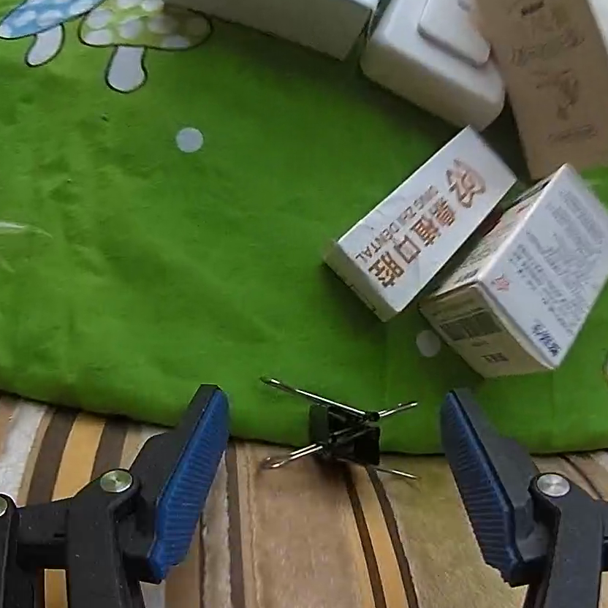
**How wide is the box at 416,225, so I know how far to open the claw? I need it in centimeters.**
3 cm

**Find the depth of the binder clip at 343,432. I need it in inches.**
5 in

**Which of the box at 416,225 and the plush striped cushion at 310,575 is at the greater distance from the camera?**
the box

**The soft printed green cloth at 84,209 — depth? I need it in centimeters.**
13 cm

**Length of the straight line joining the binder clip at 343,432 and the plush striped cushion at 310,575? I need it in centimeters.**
4 cm

